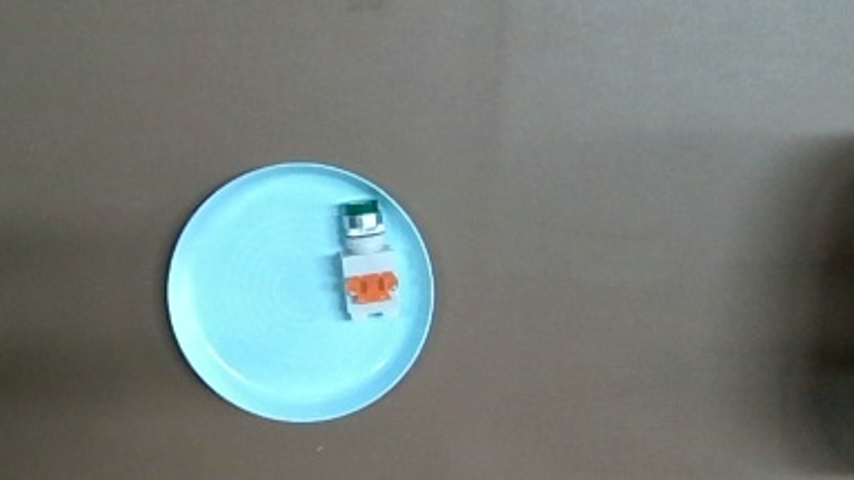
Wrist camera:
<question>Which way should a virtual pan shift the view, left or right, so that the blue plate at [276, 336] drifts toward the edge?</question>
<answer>Right.</answer>
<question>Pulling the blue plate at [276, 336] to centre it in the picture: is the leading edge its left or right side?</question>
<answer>Right.</answer>
